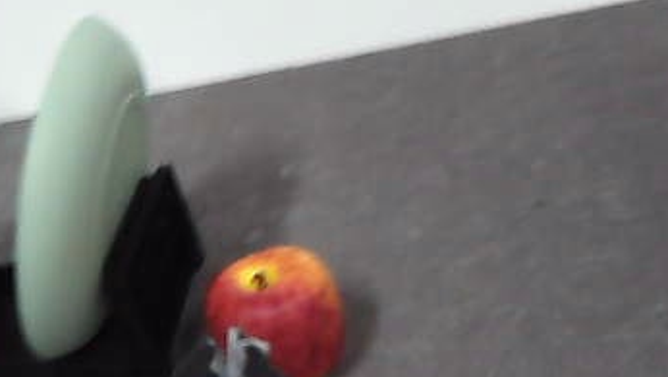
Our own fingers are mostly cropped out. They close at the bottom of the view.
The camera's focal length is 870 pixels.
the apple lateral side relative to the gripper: right
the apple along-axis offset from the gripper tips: 27 cm
